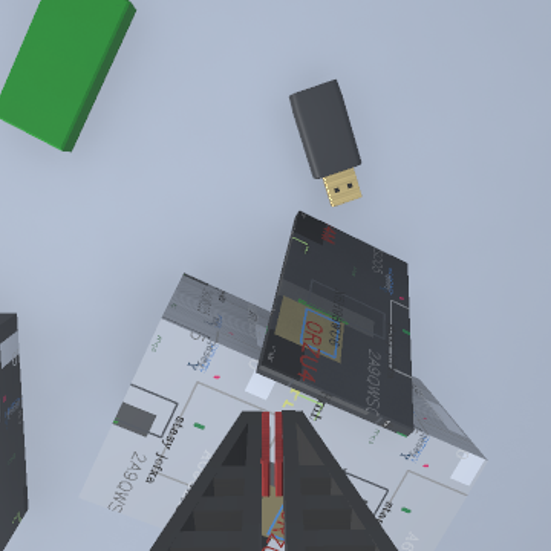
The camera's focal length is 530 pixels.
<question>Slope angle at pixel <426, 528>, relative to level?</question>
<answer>~0°</answer>
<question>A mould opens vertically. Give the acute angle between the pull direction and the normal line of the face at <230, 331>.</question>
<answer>~90°</answer>
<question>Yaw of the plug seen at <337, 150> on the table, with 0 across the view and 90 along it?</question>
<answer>~72°</answer>
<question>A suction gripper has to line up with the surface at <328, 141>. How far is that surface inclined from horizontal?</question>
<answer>~0°</answer>
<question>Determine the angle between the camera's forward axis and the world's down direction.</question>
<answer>~13°</answer>
